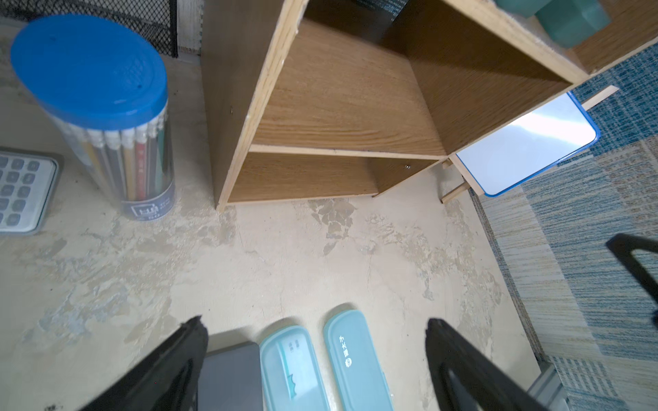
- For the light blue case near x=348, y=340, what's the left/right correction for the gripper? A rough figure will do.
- 4 centimetres to the right.
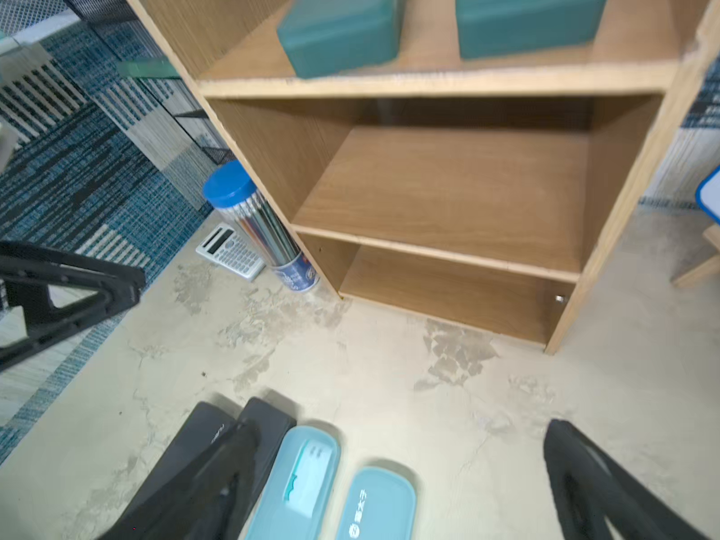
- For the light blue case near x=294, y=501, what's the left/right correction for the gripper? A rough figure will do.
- 12 centimetres to the left.
